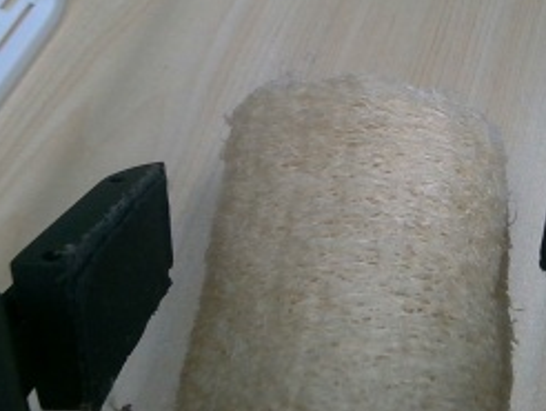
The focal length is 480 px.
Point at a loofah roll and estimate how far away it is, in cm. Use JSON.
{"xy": [351, 332], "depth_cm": 7.3}
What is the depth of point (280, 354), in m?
0.074
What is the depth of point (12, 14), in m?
0.169
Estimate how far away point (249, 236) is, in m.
0.085
